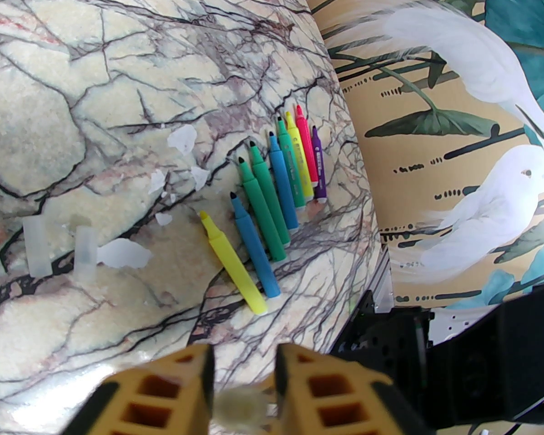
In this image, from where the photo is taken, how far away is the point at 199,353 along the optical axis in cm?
8.0

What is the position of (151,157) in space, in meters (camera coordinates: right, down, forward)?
(-0.094, -0.047, 0.221)

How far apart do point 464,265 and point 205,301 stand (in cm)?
71.5

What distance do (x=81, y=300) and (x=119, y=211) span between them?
0.07 metres

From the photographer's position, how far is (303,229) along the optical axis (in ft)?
1.31

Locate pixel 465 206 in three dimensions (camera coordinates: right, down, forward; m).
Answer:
(0.485, -0.022, 0.634)

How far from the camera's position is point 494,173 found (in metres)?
0.57

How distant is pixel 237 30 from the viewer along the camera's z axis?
0.34 meters

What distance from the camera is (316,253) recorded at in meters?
0.42

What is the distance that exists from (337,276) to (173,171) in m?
0.33

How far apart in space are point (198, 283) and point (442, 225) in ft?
2.17

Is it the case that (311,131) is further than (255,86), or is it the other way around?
(311,131)

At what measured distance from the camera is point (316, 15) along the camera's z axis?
2.156ft

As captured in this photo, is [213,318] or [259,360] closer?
[213,318]

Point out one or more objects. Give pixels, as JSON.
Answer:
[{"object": "small see-through plastic cap", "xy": [239, 408]}]

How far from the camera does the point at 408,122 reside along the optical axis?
649 millimetres

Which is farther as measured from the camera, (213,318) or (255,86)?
(255,86)

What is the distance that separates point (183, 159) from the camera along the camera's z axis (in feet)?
0.81
